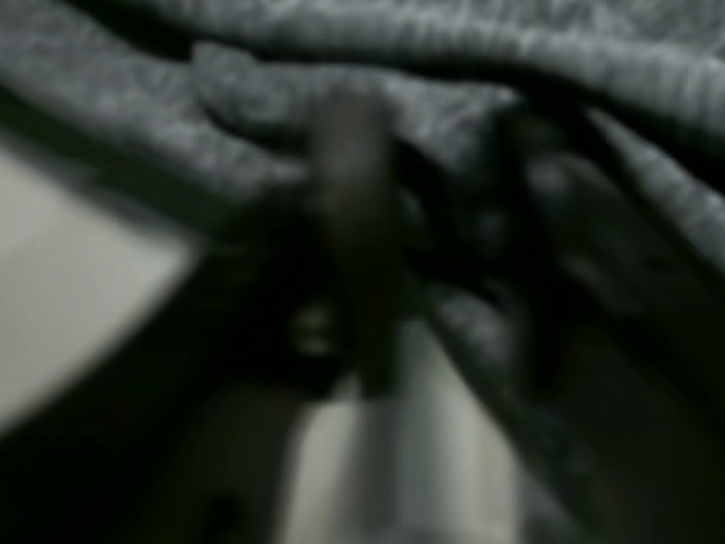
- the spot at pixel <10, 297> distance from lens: 17 cm
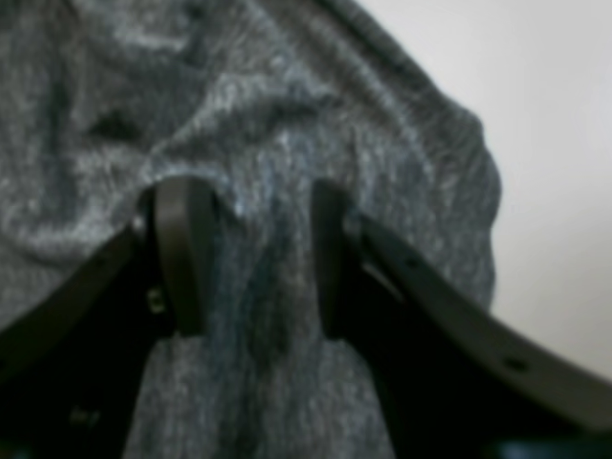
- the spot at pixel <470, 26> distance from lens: 14 cm
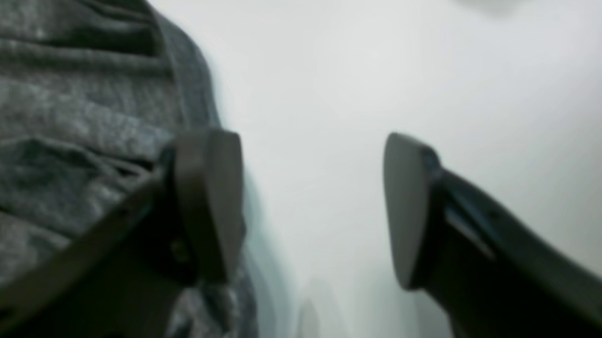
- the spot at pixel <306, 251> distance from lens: 17 cm
